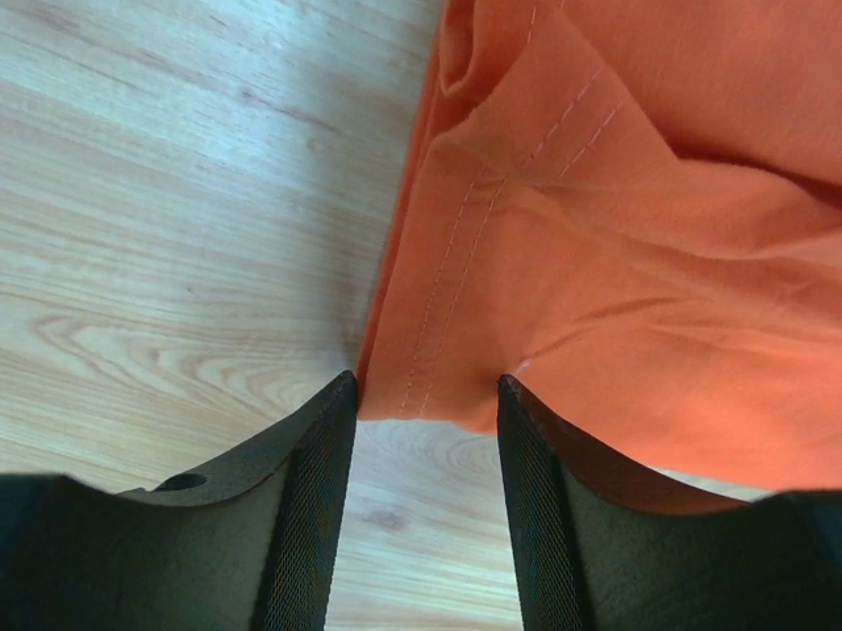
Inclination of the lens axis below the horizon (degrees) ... 54°
